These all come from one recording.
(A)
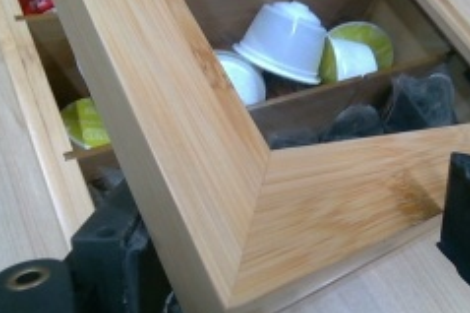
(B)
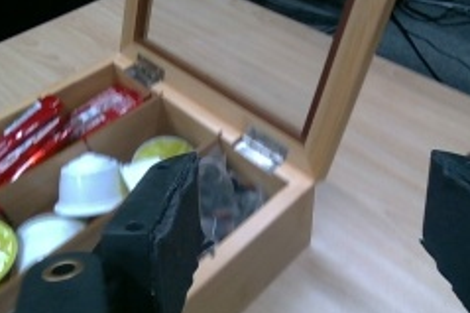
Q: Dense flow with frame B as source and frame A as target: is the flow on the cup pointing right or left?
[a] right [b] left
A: a
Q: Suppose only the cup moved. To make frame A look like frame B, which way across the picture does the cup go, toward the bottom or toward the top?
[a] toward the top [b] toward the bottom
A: b
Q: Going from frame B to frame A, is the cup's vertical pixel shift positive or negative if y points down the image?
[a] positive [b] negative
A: b
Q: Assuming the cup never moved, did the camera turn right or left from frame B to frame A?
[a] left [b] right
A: a
